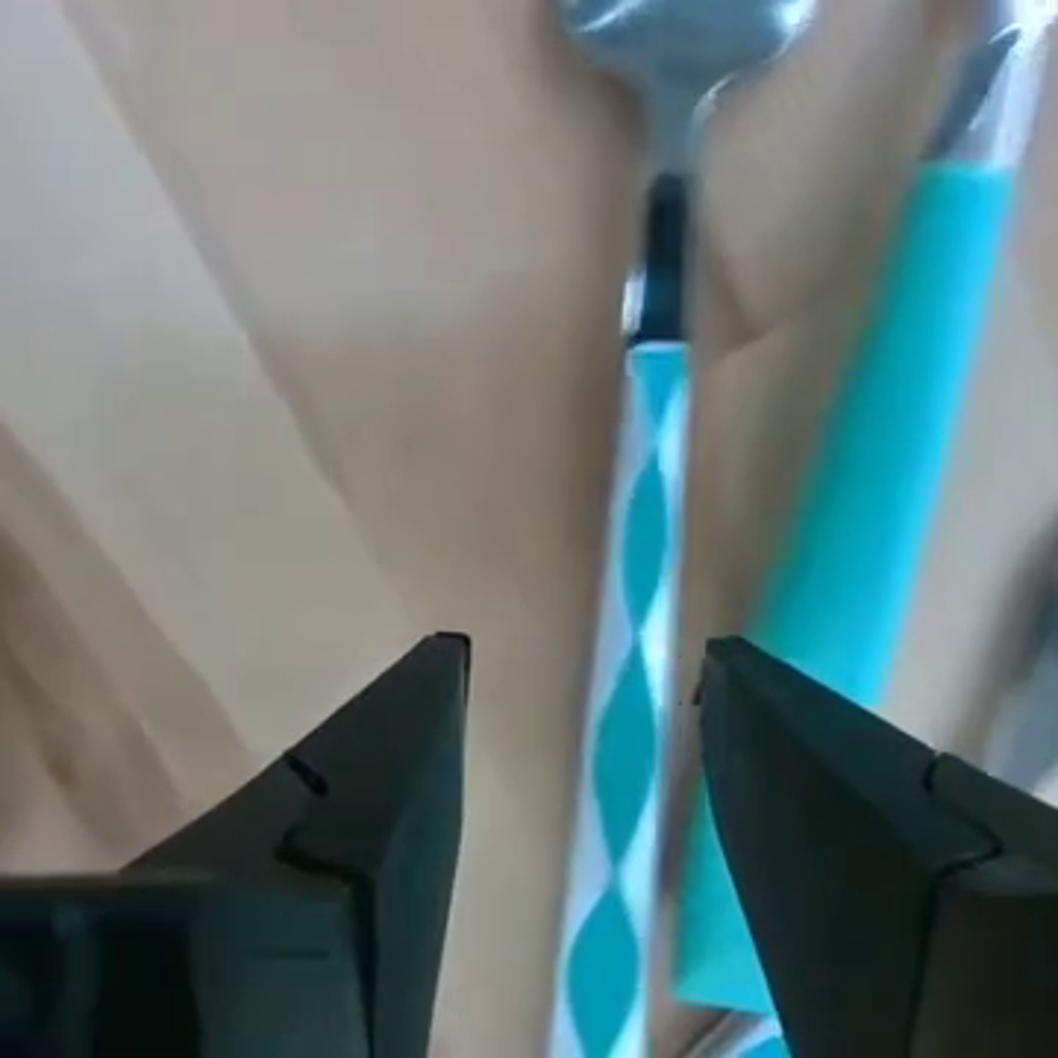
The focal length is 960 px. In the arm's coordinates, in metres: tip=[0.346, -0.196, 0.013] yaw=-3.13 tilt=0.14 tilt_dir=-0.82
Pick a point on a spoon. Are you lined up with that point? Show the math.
Spoon: pixel (627, 559)
Going straight down, the gripper lands at: (600, 631)
Gap right in the image ~ 0.003 m
Gap up in the image ~ 0.010 m
Image right, in the arm's axes = (cos(yaw), sin(yaw)) = (cos(-3.13), sin(-3.13)) = (-1.000, -0.012)
Image up, in the arm's axes = (-sin(yaw), cos(yaw)) = (0.012, -1.000)
Move = gap right * image right + gap up * image up = 0.003 * (-1.000, -0.012) + 0.010 * (0.012, -1.000) = (-0.003, -0.010) m
New position = tip + move = (0.346, -0.196) + (-0.003, -0.010) = (0.343, -0.206) m
Length of the move = sqrt((-0.003)**2 + (-0.010)**2) = 0.010 m
Lined up (within 0.02 m)? 0.010 < 0.02, so yes
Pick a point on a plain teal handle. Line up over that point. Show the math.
Plain teal handle: pixel (868, 504)
Going straight down, the gripper lands at: (600, 631)
Gap right in the image ~ 0.032 m
Gap up in the image ~ 0.019 m
Image right, in the arm's axes = (cos(yaw), sin(yaw)) = (cos(-3.13), sin(-3.13)) = (-1.000, -0.012)
Image up, in the arm's axes = (-sin(yaw), cos(yaw)) = (0.012, -1.000)
Move = gap right * image right + gap up * image up = 0.032 * (-1.000, -0.012) + 0.019 * (0.012, -1.000) = (-0.032, -0.019) m
New position = tip + move = (0.346, -0.196) + (-0.032, -0.019) = (0.314, -0.215) m
Length of the move = sqrt((-0.032)**2 + (-0.019)**2) = 0.037 m
Lined up before moving (within 0.02 m)? 0.037 >= 0.02, so no
